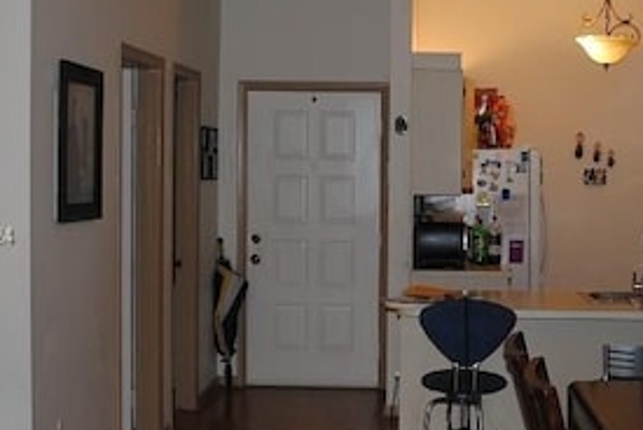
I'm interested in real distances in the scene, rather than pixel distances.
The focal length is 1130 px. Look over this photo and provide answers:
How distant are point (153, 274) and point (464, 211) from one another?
1916 mm

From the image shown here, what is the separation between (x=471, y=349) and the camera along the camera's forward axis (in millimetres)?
4599

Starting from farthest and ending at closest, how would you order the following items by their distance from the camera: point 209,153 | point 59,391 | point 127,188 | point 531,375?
point 209,153, point 127,188, point 59,391, point 531,375

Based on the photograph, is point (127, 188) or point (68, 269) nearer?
point (68, 269)

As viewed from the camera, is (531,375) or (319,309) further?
(319,309)

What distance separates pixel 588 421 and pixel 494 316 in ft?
4.02

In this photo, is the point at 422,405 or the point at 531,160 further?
the point at 531,160

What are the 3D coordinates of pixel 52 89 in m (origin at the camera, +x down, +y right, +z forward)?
(-0.47, -1.00, 4.41)

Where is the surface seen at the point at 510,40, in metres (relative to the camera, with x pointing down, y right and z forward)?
(-1.24, 1.34, 7.97)

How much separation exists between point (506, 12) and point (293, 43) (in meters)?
1.56

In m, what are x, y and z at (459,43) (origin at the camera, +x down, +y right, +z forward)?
(-1.22, 0.98, 8.01)

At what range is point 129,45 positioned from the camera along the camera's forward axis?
5.45m

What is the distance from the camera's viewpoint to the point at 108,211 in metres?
5.22

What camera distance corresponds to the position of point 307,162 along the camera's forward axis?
766cm

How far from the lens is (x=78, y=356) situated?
15.9 feet

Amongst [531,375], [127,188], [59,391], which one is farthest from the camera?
[127,188]

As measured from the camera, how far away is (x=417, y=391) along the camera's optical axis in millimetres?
5151

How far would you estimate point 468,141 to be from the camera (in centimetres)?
749

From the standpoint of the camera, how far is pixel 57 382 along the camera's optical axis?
4.55 m

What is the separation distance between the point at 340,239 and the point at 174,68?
1.87 meters

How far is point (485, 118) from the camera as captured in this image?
25.7 feet

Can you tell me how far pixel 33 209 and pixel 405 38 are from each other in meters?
2.83

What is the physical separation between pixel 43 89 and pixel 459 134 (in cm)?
291
